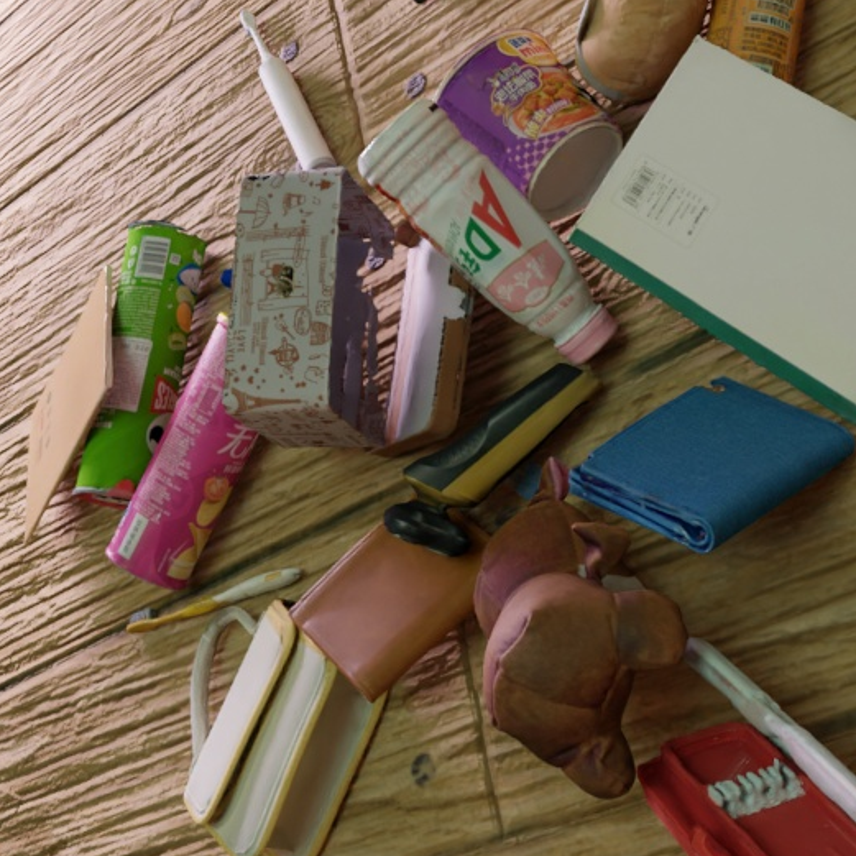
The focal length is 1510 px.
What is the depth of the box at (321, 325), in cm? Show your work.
Edges: (315, 169), (304, 447)
Actual size across the view ≈ 19.4 cm
Size in the image = √((315 − 304)² + (447 − 169)²) = 278 px
Distance = focal length × actual size / size in the image = 1510 × 19.4 / 278 = 105.4 cm
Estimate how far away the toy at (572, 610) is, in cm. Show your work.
Edges: (494, 532), (676, 664)
Actual size across the view ≈ 12.9 cm
Size in the image = √((676 − 494)² + (664 − 532)²) = 225 px
Distance = focal length × actual size / size in the image = 1510 × 12.9 / 225 = 86.6 cm
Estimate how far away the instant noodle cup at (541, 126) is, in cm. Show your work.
Edges: (468, 52), (598, 187)
Actual size across the view ≈ 12.8 cm
Size in the image = √((598 − 468)² + (187 − 52)²) = 187 px
Distance = focal length × actual size / size in the image = 1510 × 12.8 / 187 = 103.4 cm
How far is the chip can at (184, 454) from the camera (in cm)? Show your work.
Edges: (228, 320), (112, 563)
Actual size across the view ≈ 20.9 cm
Size in the image = √((228 − 112)² + (563 − 320)²) = 269 px
Distance = focal length × actual size / size in the image = 1510 × 20.9 / 269 = 117.3 cm
